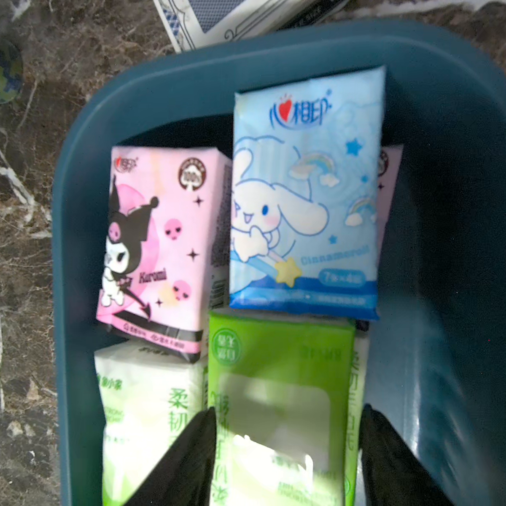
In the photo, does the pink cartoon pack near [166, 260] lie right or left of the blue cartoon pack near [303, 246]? Left.
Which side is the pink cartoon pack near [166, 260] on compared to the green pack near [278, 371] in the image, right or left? Left.
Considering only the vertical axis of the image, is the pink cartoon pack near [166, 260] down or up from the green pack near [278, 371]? Up.
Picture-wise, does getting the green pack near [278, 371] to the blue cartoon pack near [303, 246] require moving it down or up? Up.
